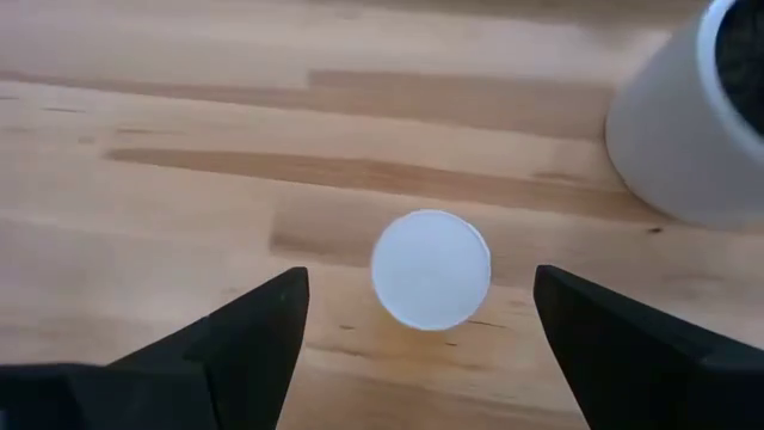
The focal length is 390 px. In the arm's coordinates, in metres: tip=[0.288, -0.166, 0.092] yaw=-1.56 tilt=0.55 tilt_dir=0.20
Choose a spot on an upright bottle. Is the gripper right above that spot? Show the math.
Upright bottle: pixel (431, 269)
Spot straight below the gripper: (428, 280)
Gap right in the picture ≈ 0.002 m
Gap up in the picture ≈ 0.004 m
Picture right, in the arm's axes = (cos(yaw), sin(yaw)) = (cos(-1.56), sin(-1.56)) = (0.011, -1.000)
Picture up, in the arm's axes = (-sin(yaw), cos(yaw)) = (1.000, 0.011)
Move = gap right * picture right + gap up * picture up = 0.002 * (0.011, -1.000) + 0.004 * (1.000, 0.011) = (0.004, -0.002) m
New position = tip + move = (0.288, -0.166) + (0.004, -0.002) = (0.292, -0.168) m
Distance to move = sqrt(0.004^2 + (-0.002)^2) = 0.004 m
Lined up (within 0.02 m)? 0.004 < 0.02, so yes
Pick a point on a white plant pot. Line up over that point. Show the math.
White plant pot: pixel (700, 120)
Spot straight below the gripper: (428, 280)
Gap right in the picture ≈ 0.107 m
Gap up in the picture ≈ 0.062 m
Picture right, in the arm's axes = (cos(yaw), sin(yaw)) = (cos(-1.56), sin(-1.56)) = (0.011, -1.000)
Picture up, in the arm's axes = (-sin(yaw), cos(yaw)) = (1.000, 0.011)
Move = gap right * picture right + gap up * picture up = 0.107 * (0.011, -1.000) + 0.062 * (1.000, 0.011) = (0.063, -0.106) m
New position = tip + move = (0.288, -0.166) + (0.063, -0.106) = (0.351, -0.272) m
Distance to move = sqrt(0.063^2 + (-0.106)^2) = 0.123 m
Already lined up (within 0.02 m)? 0.123 >= 0.02, so no
